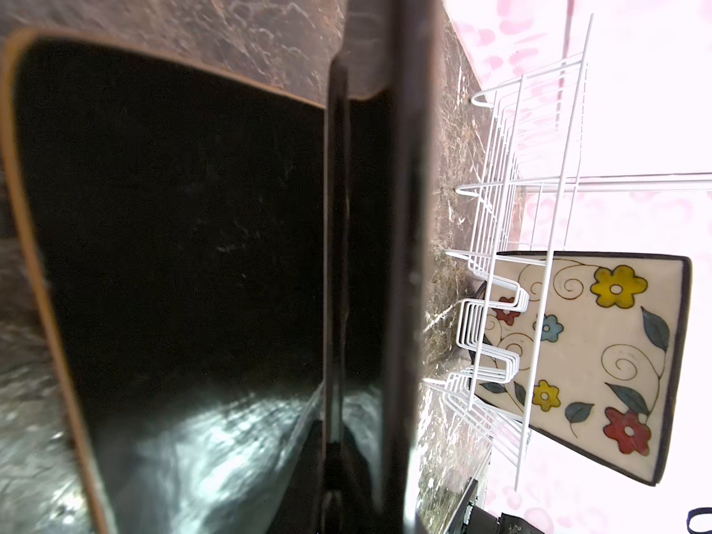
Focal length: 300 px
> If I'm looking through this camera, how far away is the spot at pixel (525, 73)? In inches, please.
about 17.3 in
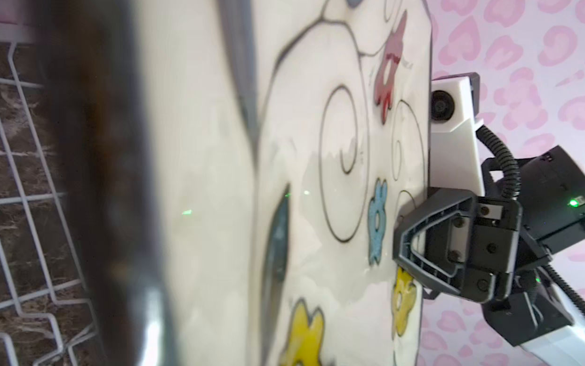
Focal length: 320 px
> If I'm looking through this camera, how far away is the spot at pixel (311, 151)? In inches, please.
about 3.1 in
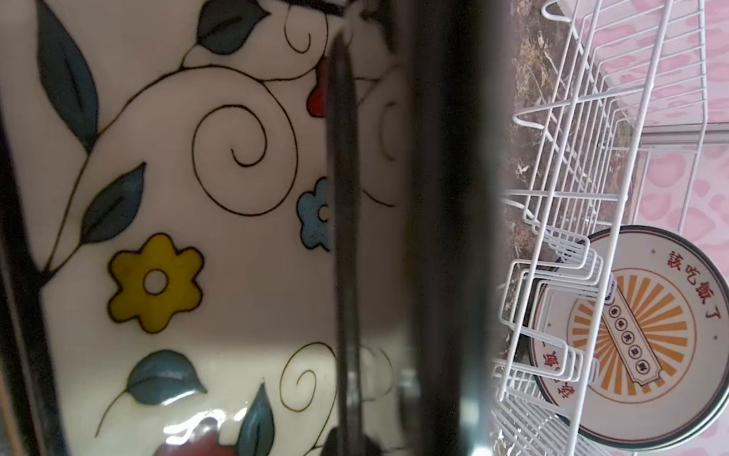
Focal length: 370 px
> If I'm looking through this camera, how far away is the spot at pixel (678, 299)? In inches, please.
about 12.8 in
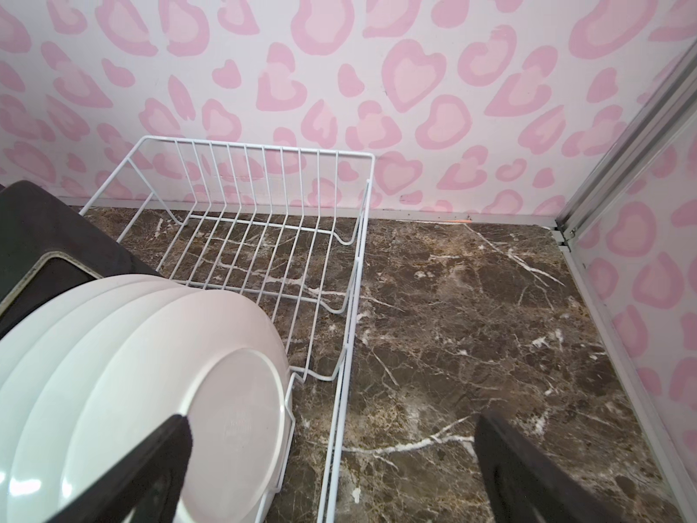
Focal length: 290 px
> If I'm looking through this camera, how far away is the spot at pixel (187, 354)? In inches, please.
about 7.3 in
